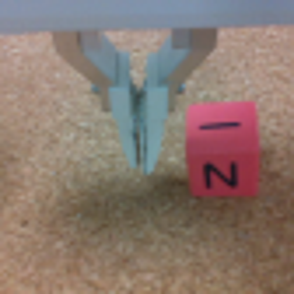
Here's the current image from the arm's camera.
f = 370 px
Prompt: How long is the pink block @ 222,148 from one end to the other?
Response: about 47 mm

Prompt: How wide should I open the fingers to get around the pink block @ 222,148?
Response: about 32 mm

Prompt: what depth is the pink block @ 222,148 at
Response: about 174 mm

